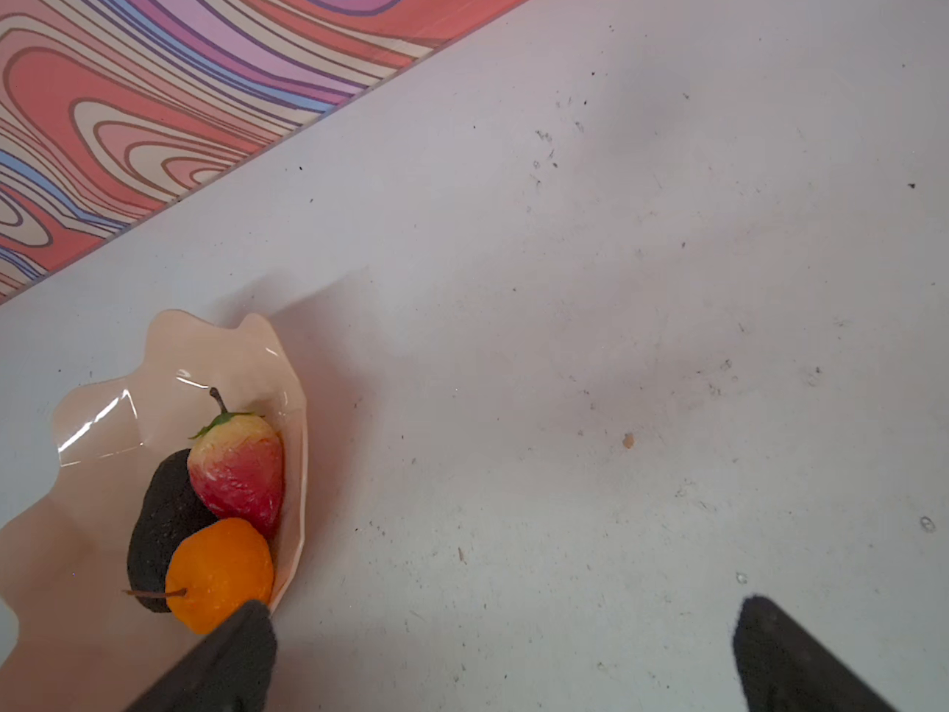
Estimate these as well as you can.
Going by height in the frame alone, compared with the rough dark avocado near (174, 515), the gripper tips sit lower.
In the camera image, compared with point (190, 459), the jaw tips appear lower.
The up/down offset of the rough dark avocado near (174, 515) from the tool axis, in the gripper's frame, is 13.5cm down.
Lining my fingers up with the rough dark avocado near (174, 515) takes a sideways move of 19.2cm left.
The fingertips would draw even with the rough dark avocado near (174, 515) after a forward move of 16.4cm.
